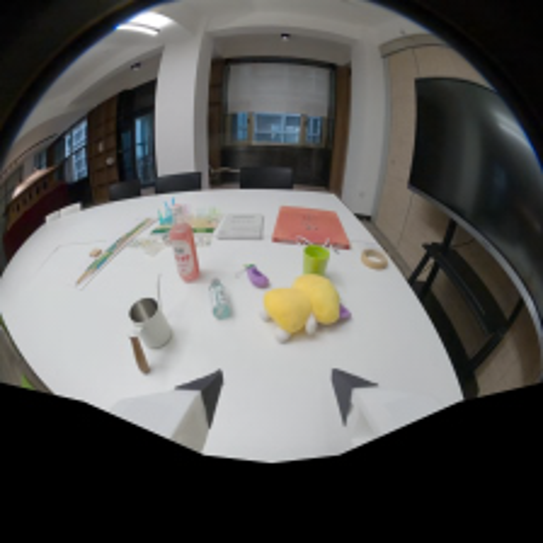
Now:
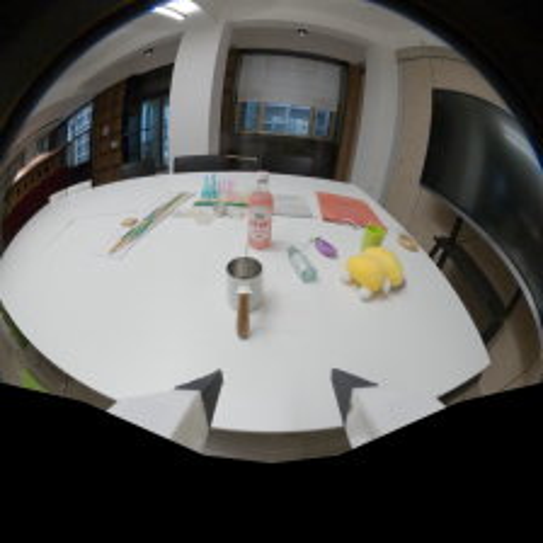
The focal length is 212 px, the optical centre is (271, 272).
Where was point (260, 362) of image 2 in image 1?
[152, 397]
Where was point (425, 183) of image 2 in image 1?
[414, 185]
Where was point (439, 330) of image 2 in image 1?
[386, 379]
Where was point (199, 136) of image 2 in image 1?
[185, 153]
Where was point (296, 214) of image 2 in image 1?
[244, 237]
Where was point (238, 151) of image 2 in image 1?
[231, 163]
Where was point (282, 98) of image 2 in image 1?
[272, 106]
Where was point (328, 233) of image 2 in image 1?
[270, 258]
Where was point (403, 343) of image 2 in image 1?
[319, 397]
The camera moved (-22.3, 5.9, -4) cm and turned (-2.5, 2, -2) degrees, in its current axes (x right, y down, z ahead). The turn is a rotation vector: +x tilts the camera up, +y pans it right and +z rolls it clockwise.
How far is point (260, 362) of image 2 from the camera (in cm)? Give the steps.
Match in image 1: (152, 397)
Lens distortion: too large to triangulate
Depth by eye ≈ 34.3 cm
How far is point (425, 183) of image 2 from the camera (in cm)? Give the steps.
Match in image 1: (414, 185)
Lens distortion: too large to triangulate
Depth by eye ≈ 135.1 cm
